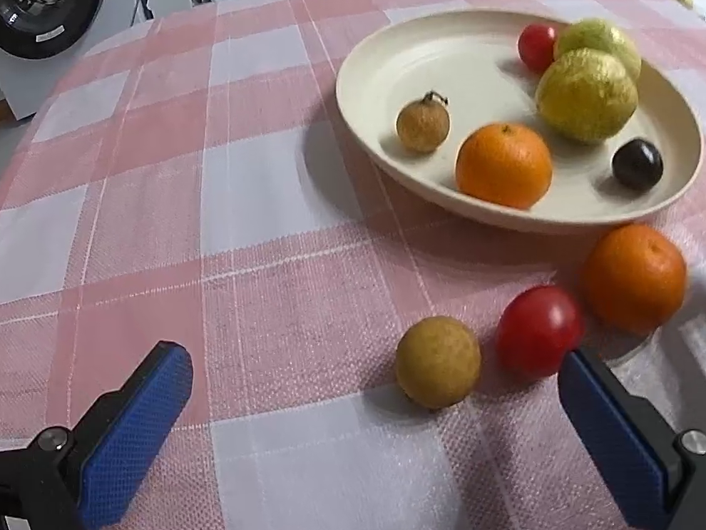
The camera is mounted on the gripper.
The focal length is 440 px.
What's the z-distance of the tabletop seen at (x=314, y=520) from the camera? 12.7 cm
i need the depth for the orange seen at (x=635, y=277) 14.8 cm
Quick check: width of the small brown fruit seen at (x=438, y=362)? 3.0 cm
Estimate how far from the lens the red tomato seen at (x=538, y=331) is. 14.4 cm
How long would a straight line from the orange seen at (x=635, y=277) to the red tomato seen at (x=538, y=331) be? 4.7 cm
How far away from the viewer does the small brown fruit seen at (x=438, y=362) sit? 13.9 cm
